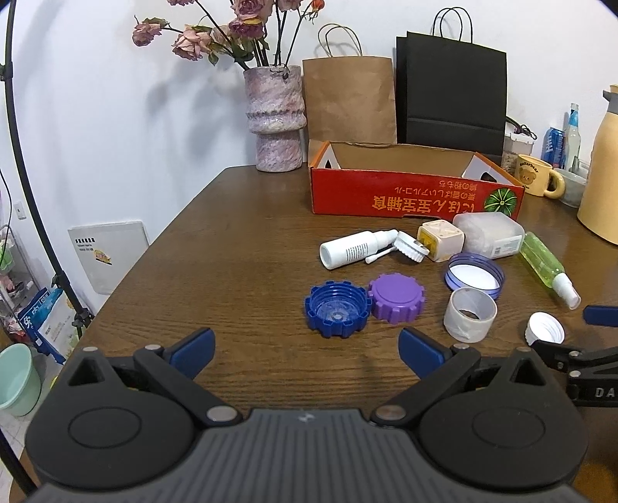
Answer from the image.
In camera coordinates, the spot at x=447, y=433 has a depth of 4.8 centimeters.
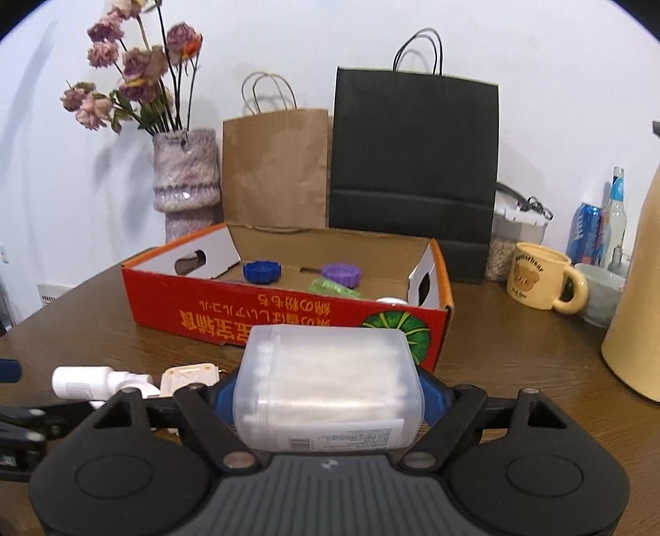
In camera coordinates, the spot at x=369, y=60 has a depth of 43.6 centimeters.
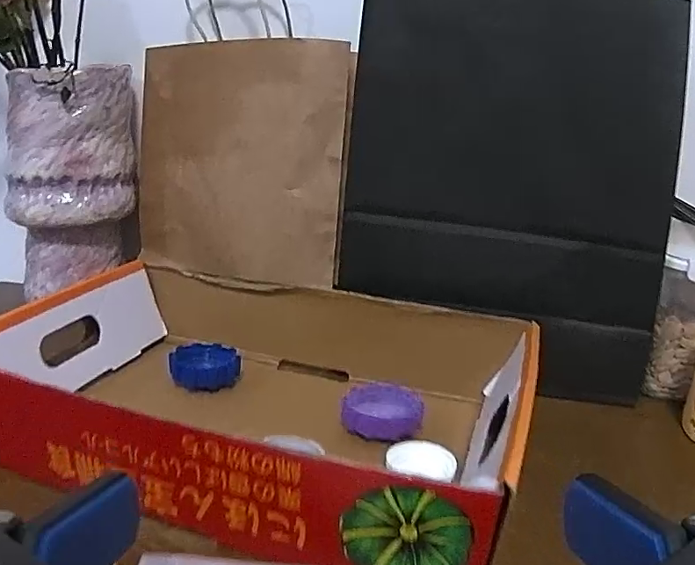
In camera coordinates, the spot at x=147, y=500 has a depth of 31.2 centimeters.
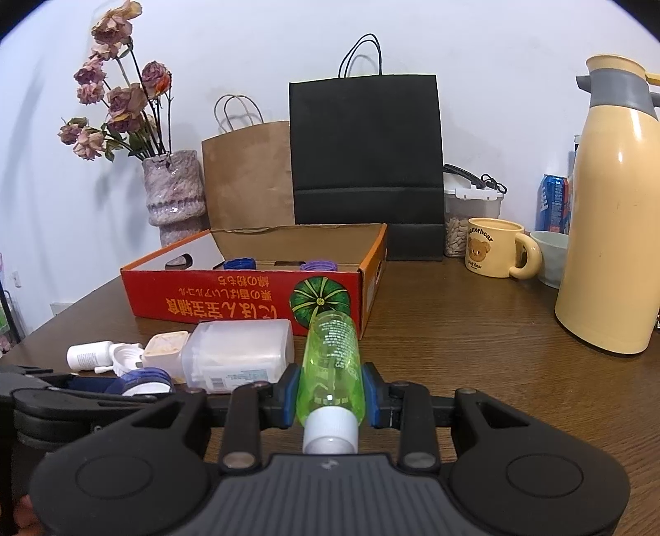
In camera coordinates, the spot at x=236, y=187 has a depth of 56.7 centimeters.
